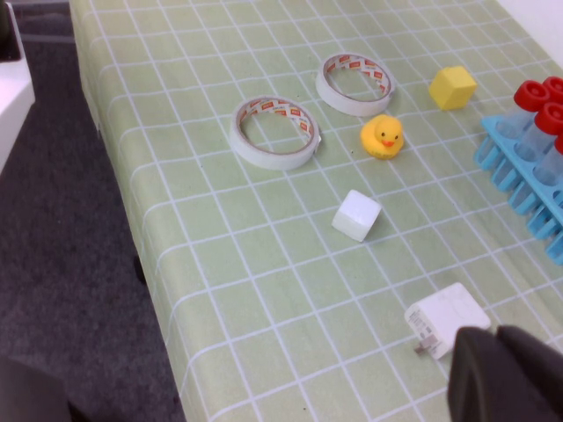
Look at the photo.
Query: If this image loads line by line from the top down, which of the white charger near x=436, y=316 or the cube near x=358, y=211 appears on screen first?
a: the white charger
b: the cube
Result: b
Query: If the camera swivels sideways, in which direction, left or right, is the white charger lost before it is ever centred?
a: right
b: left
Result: b
